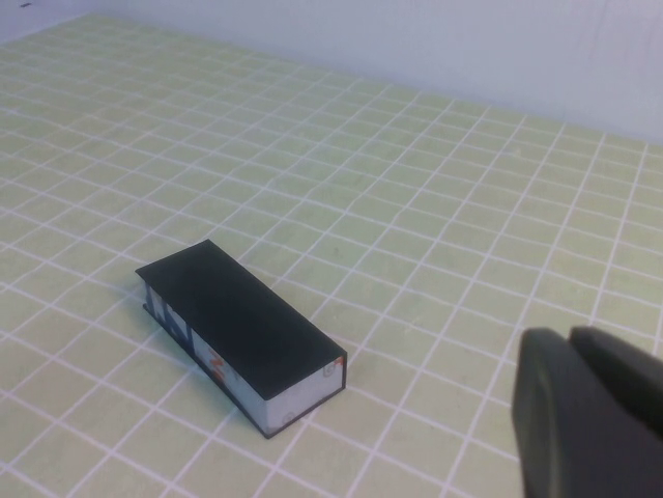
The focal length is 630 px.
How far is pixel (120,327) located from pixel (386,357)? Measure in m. 0.205
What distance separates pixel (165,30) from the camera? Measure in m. 1.093
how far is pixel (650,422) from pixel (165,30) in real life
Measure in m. 1.147
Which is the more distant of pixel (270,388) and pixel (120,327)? pixel (120,327)
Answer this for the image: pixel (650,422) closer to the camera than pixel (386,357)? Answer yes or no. Yes.
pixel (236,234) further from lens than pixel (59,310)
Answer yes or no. Yes.
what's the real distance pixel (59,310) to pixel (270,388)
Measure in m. 0.214
